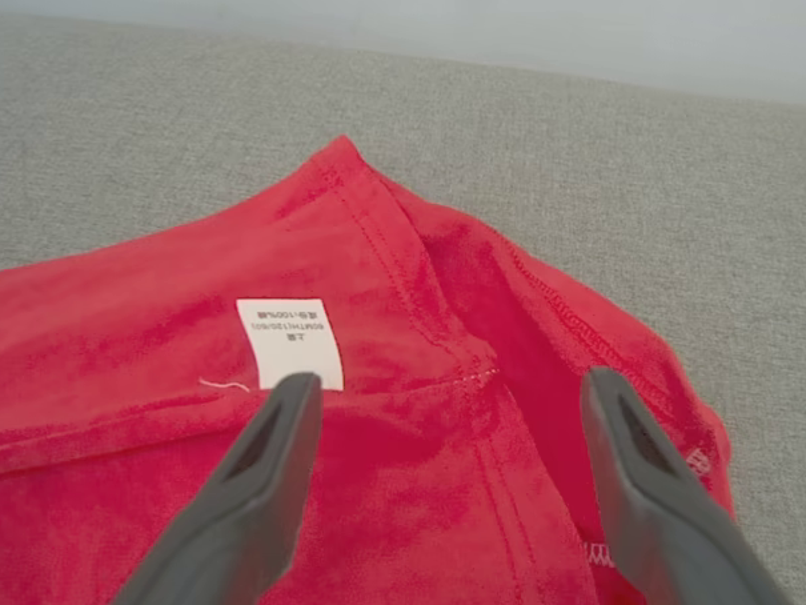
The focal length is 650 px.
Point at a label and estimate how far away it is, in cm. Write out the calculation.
Pixel: (289, 343)
Edges: (251, 344), (336, 344)
Apparent span = 336 - 251 = 85 px
Physical span ≈ 2.6 cm
Distance = focal length × physical span / apparent span = 650 × 2.6 / 85 = 19.9 cm
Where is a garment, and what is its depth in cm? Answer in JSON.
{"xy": [19, 428], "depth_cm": 17.3}
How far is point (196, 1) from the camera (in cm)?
48.2
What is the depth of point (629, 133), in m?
0.323
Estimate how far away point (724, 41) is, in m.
0.461
